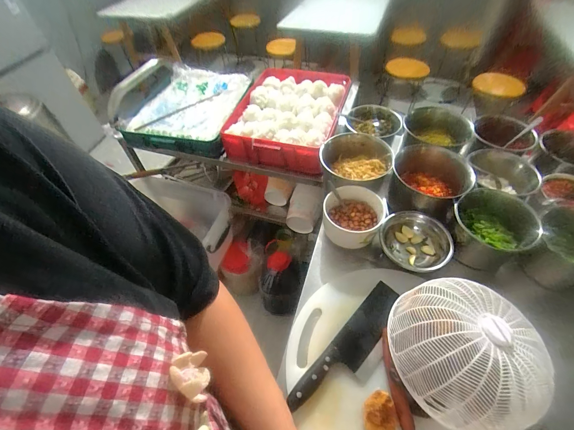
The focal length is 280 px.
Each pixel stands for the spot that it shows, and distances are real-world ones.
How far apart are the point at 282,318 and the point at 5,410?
1.29m

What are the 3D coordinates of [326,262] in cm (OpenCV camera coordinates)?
(9.1, 10.9, 65.5)

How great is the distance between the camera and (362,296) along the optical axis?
0.59 meters

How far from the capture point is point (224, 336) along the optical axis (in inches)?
13.66

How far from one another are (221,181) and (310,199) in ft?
1.76

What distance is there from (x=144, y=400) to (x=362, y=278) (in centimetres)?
52.1

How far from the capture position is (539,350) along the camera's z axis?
43.0 centimetres

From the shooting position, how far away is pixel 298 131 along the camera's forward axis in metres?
0.96

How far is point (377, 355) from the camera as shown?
51.9cm

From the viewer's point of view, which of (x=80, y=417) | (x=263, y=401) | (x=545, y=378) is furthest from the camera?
(x=545, y=378)

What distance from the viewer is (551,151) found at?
752 mm

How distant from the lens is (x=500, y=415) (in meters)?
0.39

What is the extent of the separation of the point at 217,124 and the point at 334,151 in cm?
50.8

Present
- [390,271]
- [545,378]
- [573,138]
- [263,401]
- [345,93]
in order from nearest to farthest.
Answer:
[263,401] → [545,378] → [390,271] → [573,138] → [345,93]

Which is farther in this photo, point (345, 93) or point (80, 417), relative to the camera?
point (345, 93)

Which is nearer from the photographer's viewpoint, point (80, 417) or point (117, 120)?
point (80, 417)

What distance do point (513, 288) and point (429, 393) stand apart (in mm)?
404

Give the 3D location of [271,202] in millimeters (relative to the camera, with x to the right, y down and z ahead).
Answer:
(-67, -54, 1256)

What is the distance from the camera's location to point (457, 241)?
2.006 feet

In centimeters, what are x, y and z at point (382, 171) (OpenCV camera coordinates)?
(24.3, -11.1, 72.7)

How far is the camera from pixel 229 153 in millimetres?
1011

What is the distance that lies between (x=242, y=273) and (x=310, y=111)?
76.1 centimetres

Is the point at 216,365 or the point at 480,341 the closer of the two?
the point at 216,365
